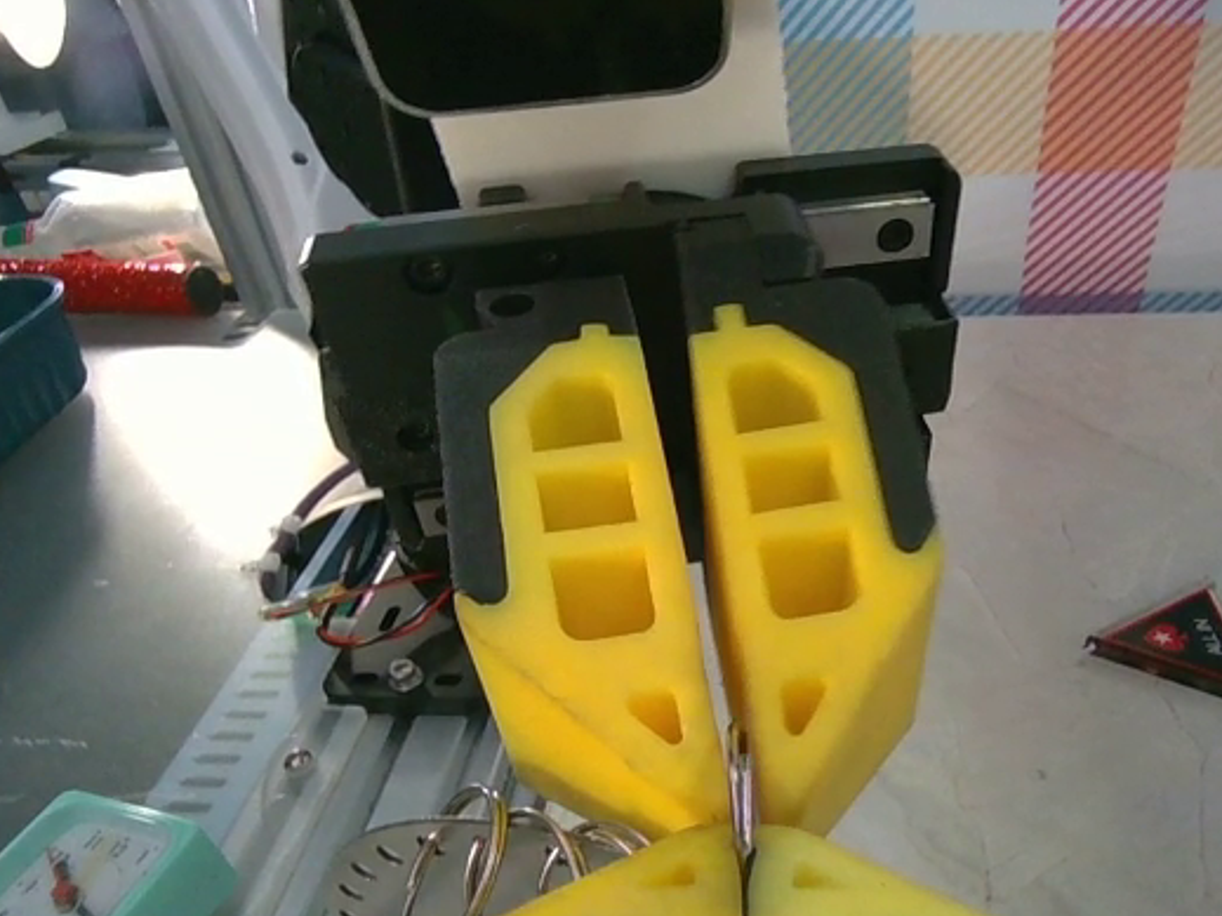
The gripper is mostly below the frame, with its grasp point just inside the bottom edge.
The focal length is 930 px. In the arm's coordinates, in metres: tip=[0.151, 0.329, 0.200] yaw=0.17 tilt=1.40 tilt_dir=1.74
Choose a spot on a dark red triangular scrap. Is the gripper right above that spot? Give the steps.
Dark red triangular scrap: at (1183, 639)
Going straight down, the gripper lands at: (745, 879)
Offset right in the image ≈ 0.172 m
Offset up in the image ≈ 0.214 m
Image right, in the arm's axes = (cos(yaw), sin(yaw)) = (cos(0.17), sin(0.17)) = (0.986, 0.169)
Image up, in the arm's axes = (-sin(yaw), cos(yaw)) = (-0.169, 0.986)
Move = offset right × image right + offset up × image up = 0.172 × (0.986, 0.169) + 0.214 × (-0.169, 0.986) = (0.133, 0.240) m
Goal = tip + move = (0.151, 0.329) + (0.133, 0.240) = (0.284, 0.569) m
Length of the move = √(0.133² + 0.240²) = 0.274 m
Lined up (within 0.02 m)? 0.274 ≥ 0.02, so no
